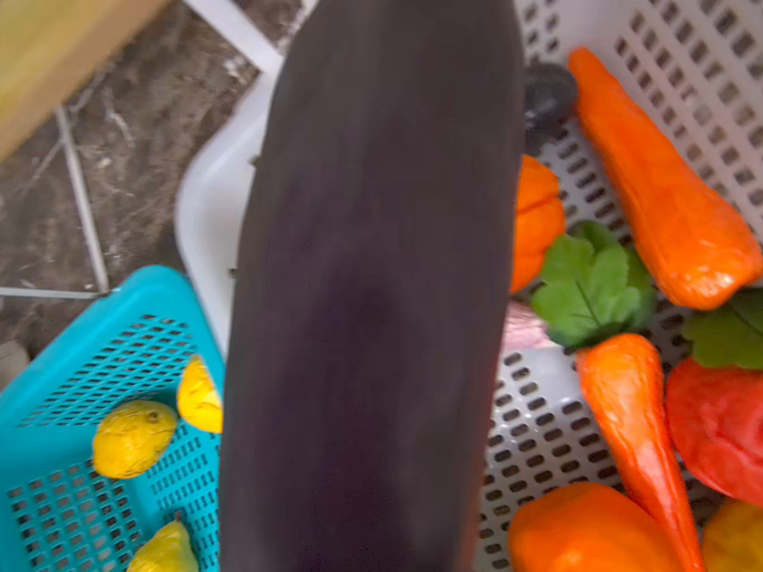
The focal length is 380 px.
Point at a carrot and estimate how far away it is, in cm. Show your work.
Position in the image: (699, 249)
Endpoints: (569, 56), (730, 297)
Size in the image = sqrt((730 - 569)^2 + (297 - 56)^2) = 290 px
Physical size ≈ 13.8 cm
Depth = focal length * physical size / size in the image = 380 * 13.8 / 290 = 18.1 cm
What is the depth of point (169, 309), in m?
0.237
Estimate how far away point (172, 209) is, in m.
0.343
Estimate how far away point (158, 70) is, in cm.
34.4
